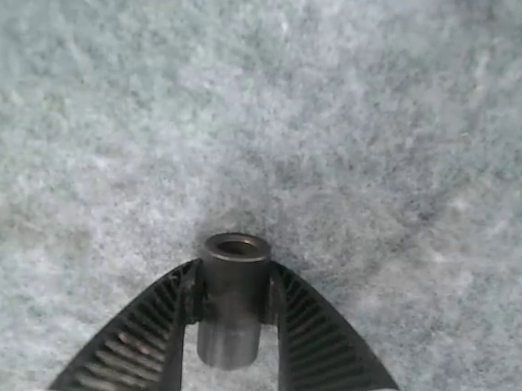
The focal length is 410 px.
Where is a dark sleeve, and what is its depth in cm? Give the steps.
Location: (230, 315)
Endpoints: (234, 233), (234, 369)
Apparent size = 369 − 233 = 136 px
Actual size ≈ 3.9 cm
Distance = focal length × actual size / apparent size = 410 × 3.9 / 136 = 11.8 cm
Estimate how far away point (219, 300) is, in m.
0.109
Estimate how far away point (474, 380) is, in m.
0.135
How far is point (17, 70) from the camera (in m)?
0.103
